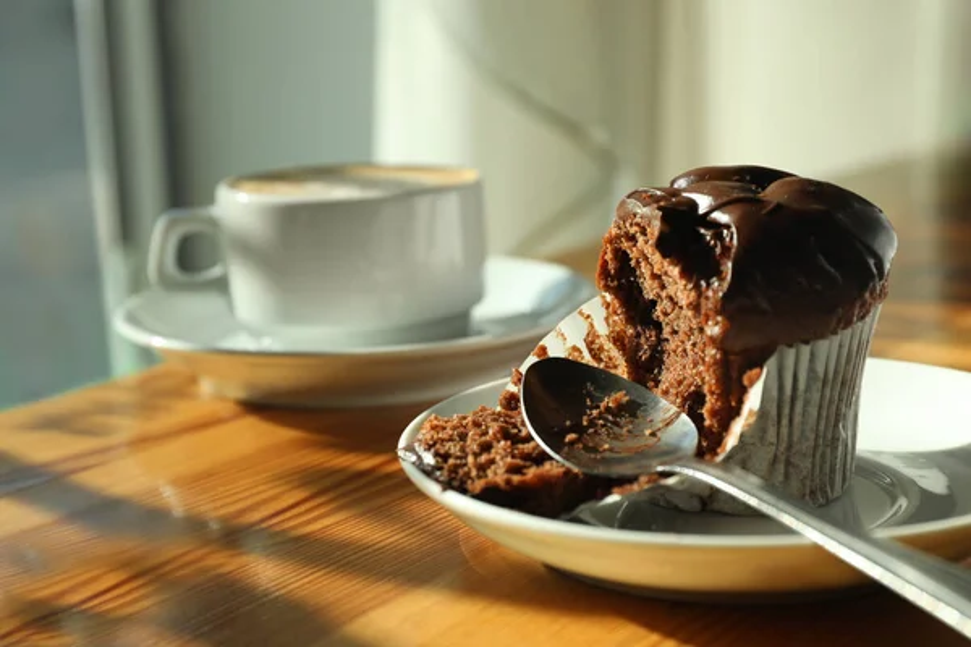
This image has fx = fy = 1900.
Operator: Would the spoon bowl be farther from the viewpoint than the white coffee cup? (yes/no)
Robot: no
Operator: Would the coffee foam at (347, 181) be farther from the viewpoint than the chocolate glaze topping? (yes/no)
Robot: yes
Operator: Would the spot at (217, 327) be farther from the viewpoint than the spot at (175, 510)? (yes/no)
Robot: yes
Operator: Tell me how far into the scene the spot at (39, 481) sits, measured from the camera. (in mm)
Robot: about 498 millimeters
